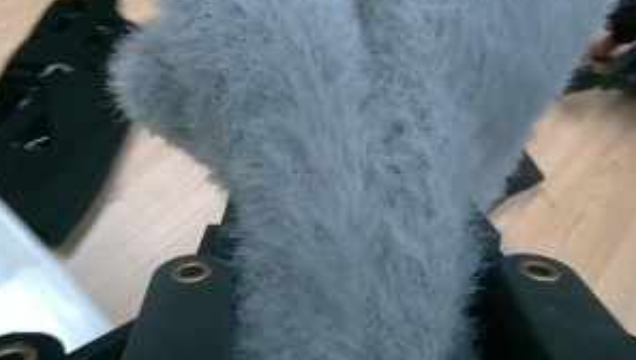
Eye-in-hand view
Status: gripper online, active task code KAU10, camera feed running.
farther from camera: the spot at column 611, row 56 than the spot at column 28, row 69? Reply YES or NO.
YES
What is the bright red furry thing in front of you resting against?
The furry thing is grey, not red.
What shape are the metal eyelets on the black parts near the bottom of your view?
They are round rings with a hole in the middle.
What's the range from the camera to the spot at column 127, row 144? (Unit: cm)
31.6 centimetres
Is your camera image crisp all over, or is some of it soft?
Some of it is soft and slightly blurry.
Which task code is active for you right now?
KAU10
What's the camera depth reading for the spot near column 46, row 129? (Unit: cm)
29.5 centimetres
